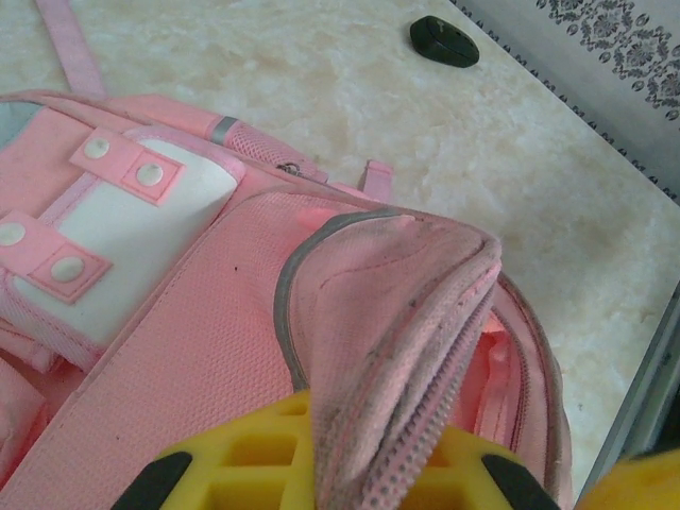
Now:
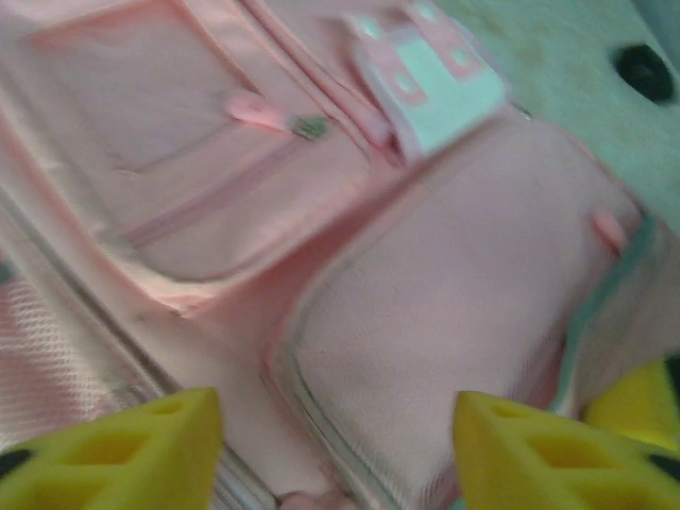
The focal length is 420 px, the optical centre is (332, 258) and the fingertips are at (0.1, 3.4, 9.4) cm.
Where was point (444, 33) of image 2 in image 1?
[120, 159]
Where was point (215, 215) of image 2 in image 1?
out of view
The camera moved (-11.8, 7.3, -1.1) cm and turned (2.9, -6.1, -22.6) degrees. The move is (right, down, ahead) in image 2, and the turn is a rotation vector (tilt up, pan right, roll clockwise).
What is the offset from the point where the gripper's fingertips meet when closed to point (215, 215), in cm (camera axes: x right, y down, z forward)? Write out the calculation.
In image 1: out of view, so can't triangulate
Estimated depth ≈ 16.1 cm
Right of the camera = (x − centre x) × depth ÷ focal length = (215 − 332) × 16.1 ÷ 420 = -4.5 cm
Down from the camera = (y − centre y) × depth ÷ focal length = (215 − 258) × 16.1 ÷ 420 = -1.6 cm
Offset = (right, down, depth) − fingertips = (-4.5, -1.6, 16.1) − (0.1, 3.4, 9.4) = (-4.6, -5.0, 6.7) cm
Between the fingers? no
